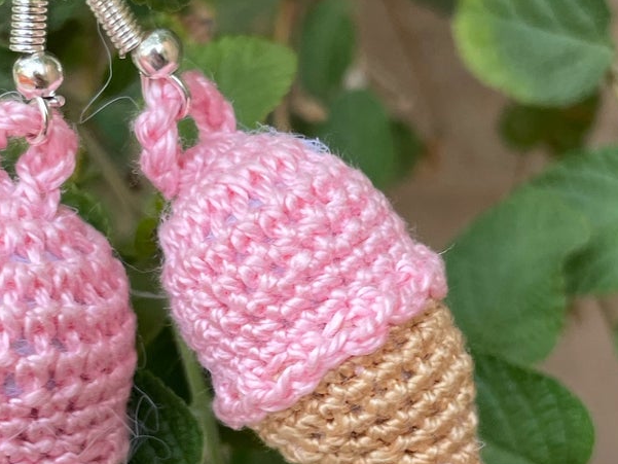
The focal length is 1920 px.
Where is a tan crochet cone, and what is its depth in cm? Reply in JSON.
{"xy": [395, 427], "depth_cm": 13.5}
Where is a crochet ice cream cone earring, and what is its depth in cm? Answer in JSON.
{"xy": [5, 365], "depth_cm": 13.1}
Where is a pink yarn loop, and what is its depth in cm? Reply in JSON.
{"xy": [170, 118], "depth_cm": 13.9}
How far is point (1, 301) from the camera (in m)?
0.13
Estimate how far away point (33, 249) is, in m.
0.13
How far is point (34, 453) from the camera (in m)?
0.13
